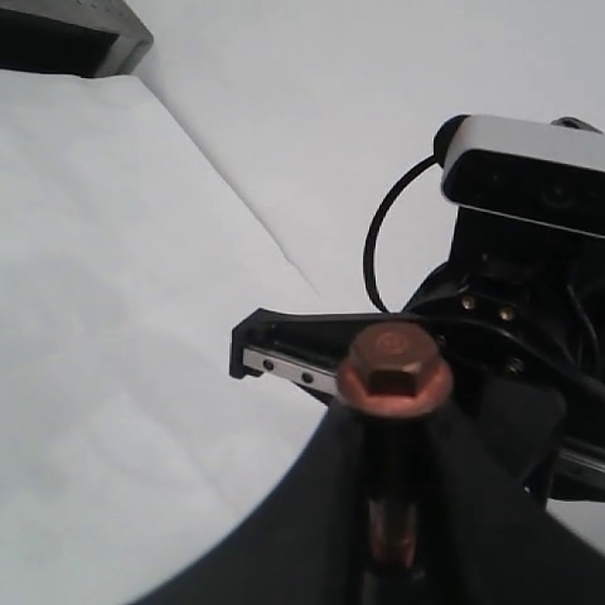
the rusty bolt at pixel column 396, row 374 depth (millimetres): 95
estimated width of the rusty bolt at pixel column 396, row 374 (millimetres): 18
